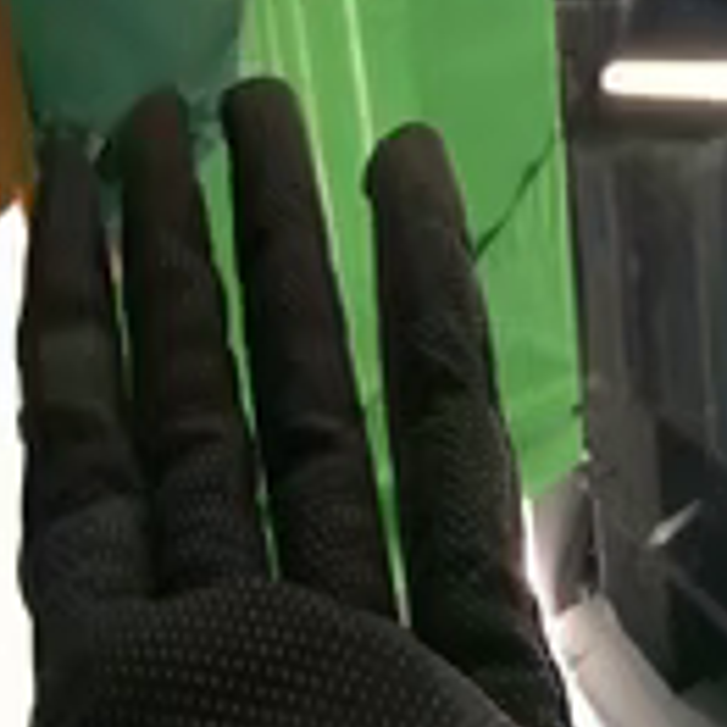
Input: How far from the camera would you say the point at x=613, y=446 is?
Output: About 2.07 metres.
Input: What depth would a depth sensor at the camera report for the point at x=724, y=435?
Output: About 1.73 metres.
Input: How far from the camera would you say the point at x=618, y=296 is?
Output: About 1.93 metres.
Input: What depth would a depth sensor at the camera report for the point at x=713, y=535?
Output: About 1.92 metres.
